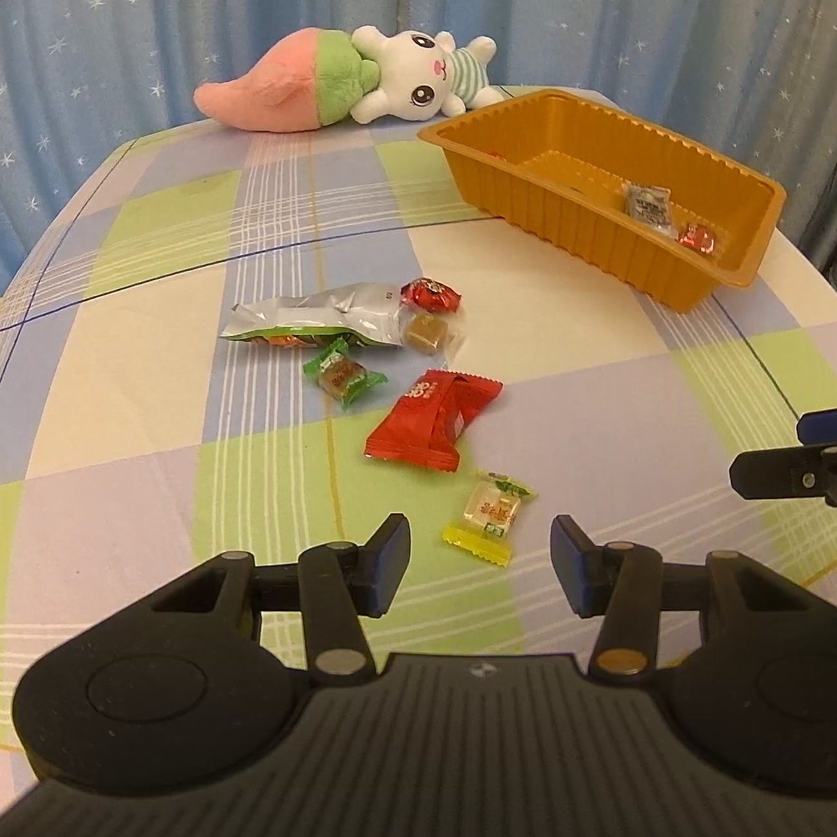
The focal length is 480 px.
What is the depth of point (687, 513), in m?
0.235
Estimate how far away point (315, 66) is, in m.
0.404
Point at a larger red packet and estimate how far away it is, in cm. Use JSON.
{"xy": [421, 431], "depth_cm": 22.8}
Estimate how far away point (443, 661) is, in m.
0.061
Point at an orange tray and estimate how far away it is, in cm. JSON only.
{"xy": [546, 161], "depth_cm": 45.0}
